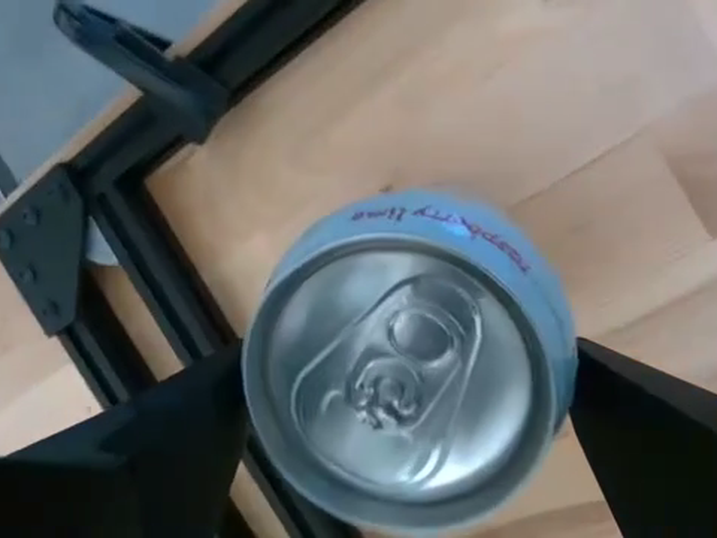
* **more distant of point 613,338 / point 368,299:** Point 613,338.
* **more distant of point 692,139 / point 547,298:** Point 692,139.
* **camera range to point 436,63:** 18.9 cm.
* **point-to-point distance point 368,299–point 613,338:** 14.8 cm.
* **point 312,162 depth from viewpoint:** 20.8 cm.
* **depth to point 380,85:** 19.6 cm.
